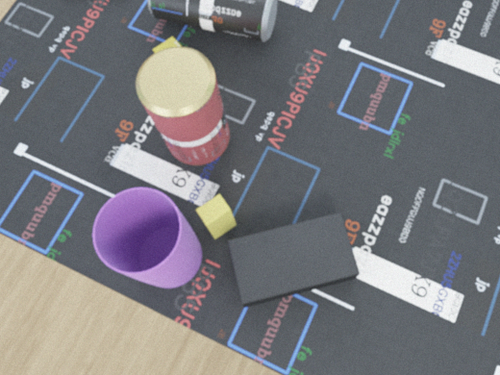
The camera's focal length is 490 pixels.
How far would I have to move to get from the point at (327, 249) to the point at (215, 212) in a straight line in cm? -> around 10.5 centimeters
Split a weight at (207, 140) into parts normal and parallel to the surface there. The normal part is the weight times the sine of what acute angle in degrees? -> around 0 degrees
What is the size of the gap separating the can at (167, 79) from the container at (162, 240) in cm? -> around 6.1 centimeters
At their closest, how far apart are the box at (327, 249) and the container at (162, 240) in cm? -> around 2.8 centimeters
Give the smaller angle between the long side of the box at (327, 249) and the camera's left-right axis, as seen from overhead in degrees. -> around 13 degrees
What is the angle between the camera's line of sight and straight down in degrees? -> around 18 degrees
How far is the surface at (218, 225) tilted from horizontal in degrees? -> around 90 degrees
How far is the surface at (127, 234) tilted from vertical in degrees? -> around 2 degrees
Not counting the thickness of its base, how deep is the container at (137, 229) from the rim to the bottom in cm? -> around 11.4 centimeters
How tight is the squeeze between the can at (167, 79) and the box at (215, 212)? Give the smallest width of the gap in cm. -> around 5.4 centimeters
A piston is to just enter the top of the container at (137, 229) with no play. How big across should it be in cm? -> around 6.5 centimeters
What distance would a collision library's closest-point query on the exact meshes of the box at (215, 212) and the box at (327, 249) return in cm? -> around 1.7 centimeters
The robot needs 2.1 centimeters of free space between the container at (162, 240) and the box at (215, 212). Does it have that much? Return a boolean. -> false
